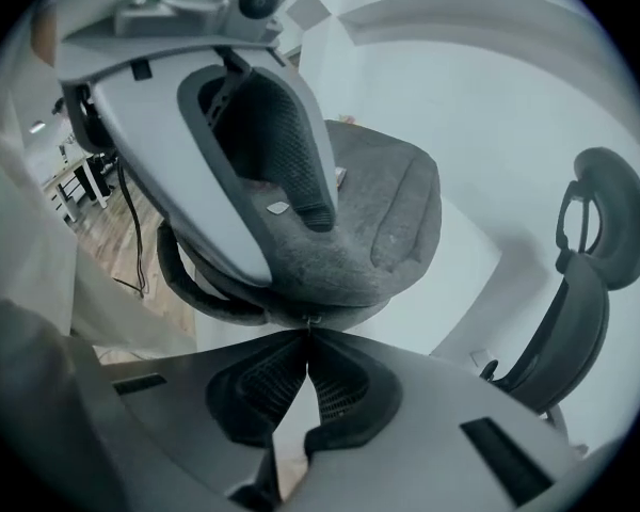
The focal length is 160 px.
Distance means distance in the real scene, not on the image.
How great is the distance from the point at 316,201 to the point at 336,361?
0.08m

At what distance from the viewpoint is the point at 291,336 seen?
92 millimetres

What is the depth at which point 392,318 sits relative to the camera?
0.15m

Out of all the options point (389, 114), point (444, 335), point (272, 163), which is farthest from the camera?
point (389, 114)

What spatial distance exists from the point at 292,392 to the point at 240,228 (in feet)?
0.35

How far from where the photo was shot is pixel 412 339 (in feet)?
0.45

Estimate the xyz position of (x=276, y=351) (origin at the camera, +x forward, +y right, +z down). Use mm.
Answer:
(75, -22, 49)

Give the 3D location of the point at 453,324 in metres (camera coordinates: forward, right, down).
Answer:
(0.153, 0.157, 0.081)

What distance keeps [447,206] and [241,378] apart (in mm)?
532

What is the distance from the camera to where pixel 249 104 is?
0.189ft

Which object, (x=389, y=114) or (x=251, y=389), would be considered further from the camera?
(x=389, y=114)

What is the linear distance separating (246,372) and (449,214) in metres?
0.48

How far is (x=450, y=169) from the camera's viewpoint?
1.566ft

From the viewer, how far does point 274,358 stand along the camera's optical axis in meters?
0.07

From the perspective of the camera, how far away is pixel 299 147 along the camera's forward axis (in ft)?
0.23

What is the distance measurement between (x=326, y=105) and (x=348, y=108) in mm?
136

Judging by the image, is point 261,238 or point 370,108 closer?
point 261,238

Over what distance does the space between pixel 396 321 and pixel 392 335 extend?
0.02 m

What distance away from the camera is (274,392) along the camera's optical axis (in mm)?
69

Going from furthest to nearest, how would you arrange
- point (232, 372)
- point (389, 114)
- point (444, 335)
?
point (389, 114) → point (444, 335) → point (232, 372)

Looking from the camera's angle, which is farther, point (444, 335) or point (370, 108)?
point (370, 108)

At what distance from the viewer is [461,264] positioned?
0.739 feet

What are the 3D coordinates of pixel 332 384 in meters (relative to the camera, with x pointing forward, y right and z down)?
(0.077, 0.008, 0.071)
